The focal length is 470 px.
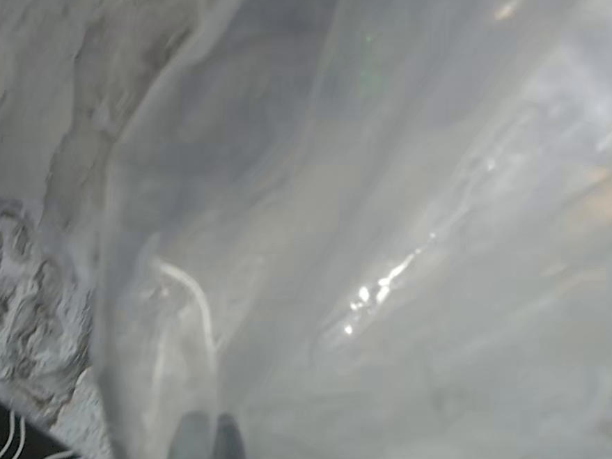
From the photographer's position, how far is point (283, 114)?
15.6cm

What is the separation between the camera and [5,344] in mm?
216

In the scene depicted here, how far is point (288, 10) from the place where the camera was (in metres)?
0.14

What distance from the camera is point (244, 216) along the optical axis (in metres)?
0.17

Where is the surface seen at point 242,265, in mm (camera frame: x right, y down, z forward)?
(-26, 12, 180)

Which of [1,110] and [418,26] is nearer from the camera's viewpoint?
[418,26]

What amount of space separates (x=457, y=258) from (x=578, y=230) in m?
0.03

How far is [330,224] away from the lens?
0.554 ft

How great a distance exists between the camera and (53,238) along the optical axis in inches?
7.42

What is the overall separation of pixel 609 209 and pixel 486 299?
0.140 feet

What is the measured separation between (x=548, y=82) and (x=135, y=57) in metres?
0.13

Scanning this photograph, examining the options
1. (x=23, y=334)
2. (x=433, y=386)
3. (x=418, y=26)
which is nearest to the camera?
(x=418, y=26)

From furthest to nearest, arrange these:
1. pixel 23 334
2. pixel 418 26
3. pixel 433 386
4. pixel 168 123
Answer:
pixel 23 334, pixel 433 386, pixel 168 123, pixel 418 26

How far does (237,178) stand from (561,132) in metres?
0.10

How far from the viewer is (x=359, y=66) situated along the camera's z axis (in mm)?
147

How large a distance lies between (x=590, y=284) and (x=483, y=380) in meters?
0.05

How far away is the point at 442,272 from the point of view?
17.0 cm

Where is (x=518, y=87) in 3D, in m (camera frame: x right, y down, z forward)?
(0.059, -0.039, 0.145)

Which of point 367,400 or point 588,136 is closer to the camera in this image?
point 588,136

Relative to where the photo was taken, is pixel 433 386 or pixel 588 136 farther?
pixel 433 386

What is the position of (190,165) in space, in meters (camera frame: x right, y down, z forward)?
(-0.043, -0.023, 0.167)

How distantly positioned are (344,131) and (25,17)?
124 mm

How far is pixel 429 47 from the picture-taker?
0.14 m
